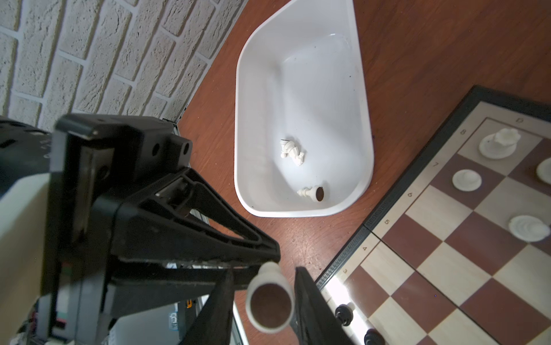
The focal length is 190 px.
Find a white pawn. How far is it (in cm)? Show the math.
Pixel: (314, 192)
Opposite edges: (303, 188), (323, 196)
Size in the image = √((323 - 303)² + (196 - 188)²) = 22 px
Real size ≈ 2.8 cm
Depth = focal length · real size / size in the image = 190 · 2.8 / 22 = 24.2 cm
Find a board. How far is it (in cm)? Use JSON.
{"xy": [437, 277], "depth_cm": 15.8}
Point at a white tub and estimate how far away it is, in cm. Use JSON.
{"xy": [301, 99], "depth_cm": 28.8}
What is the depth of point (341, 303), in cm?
19.9
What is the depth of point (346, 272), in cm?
20.1
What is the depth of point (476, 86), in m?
0.162
